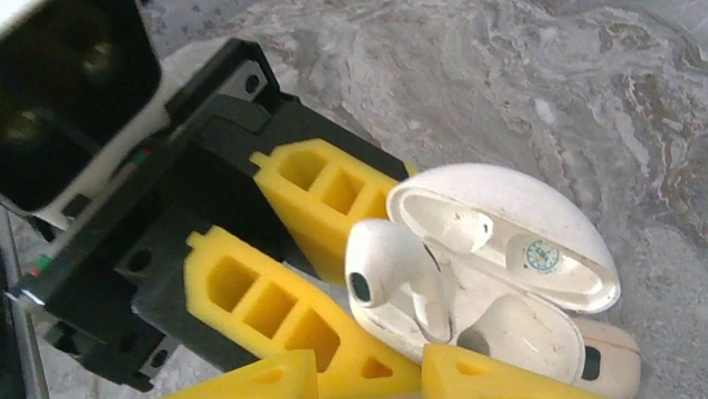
Is the case lid narrower than 3.7 cm or not? yep
Pretend the robot grabs the case lid and brings it to the white earbud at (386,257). Does the gripper carry it left or right in the frame? left
